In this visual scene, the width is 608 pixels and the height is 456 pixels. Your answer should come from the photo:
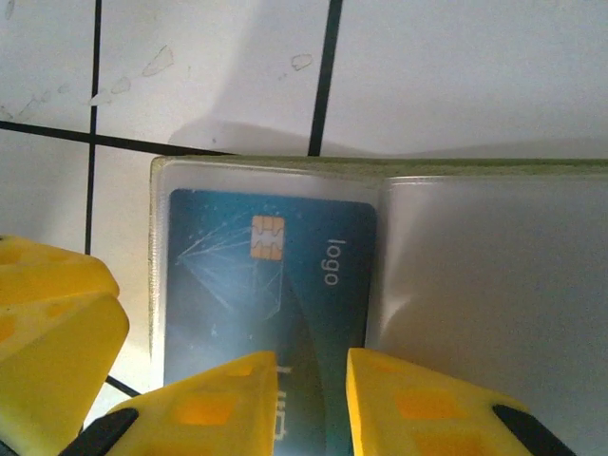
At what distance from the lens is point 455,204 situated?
84 mm

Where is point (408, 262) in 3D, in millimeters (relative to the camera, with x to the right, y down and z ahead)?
(25, 7, 90)

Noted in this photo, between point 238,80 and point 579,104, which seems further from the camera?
point 238,80

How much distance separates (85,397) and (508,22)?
134 millimetres

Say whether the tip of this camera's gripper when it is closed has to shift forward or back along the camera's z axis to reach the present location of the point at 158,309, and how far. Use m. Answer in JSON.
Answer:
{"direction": "forward", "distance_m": 0.034}

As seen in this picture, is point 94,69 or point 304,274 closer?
point 304,274

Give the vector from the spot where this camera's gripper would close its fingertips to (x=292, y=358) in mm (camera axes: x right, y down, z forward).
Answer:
(-5, 0, 10)

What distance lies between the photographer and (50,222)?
0.17 meters

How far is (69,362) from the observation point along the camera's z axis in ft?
0.30

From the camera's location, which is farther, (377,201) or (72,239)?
(72,239)

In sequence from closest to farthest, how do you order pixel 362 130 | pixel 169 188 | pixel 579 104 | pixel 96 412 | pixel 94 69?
pixel 579 104, pixel 362 130, pixel 169 188, pixel 94 69, pixel 96 412

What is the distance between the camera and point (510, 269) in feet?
0.27

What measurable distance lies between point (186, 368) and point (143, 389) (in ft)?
0.15

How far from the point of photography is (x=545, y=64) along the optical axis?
0.08 meters

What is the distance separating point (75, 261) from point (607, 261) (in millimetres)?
136

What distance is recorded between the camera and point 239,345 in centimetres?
10.9

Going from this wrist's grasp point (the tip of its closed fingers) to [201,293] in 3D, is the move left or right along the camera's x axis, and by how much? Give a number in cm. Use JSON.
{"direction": "left", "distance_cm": 3.3}

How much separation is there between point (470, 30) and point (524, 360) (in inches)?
2.96

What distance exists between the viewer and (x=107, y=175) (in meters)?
0.15

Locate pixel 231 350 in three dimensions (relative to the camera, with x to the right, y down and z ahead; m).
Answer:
(-0.021, 0.035, 0.110)

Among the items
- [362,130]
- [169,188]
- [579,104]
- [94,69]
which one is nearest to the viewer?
[579,104]

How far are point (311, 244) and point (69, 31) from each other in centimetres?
13.9

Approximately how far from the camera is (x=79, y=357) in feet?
0.30

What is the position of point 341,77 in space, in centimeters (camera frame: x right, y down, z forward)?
(1.0, -4.1, 10.0)

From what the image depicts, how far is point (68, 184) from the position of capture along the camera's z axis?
6.30 inches

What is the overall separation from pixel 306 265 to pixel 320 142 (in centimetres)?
3.4

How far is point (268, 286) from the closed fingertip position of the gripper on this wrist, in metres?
0.03
